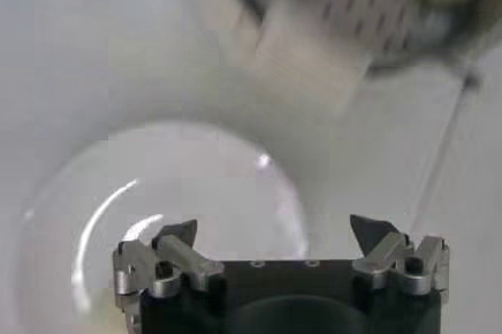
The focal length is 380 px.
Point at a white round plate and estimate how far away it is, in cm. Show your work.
Position in the image: (172, 173)
Edges: (16, 289), (273, 164)
Size in pixels = sqrt((273 - 16)**2 + (289 - 164)**2) = 286 px
Real size ~ 28.9 cm
Distance from the camera = focal length * real size / size in pixels = 380 * 28.9 / 286 = 38.4 cm
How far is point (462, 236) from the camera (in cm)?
54.5
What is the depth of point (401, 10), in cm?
34.7
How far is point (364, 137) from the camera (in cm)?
50.5
